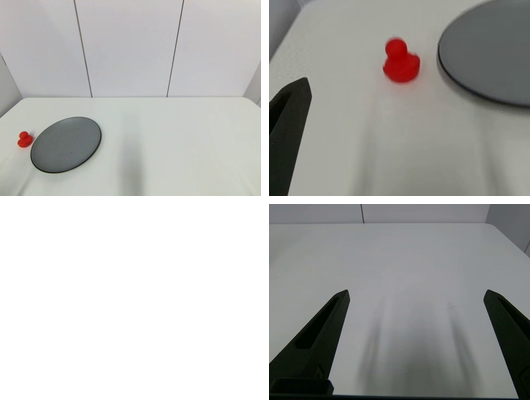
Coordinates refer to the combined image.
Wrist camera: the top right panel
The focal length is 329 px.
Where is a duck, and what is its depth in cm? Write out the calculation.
Location: (400, 61)
Edge pixels: (399, 82), (404, 41)
Span in the image = sqrt((404 - 399)^2 + (82 - 41)^2) = 41 px
Physical span: about 4.8 cm
Depth = focal length * physical span / span in the image = 329 * 4.8 / 41 = 38.5 cm
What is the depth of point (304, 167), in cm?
32.0
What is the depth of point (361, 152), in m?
0.319
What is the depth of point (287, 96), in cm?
10.9
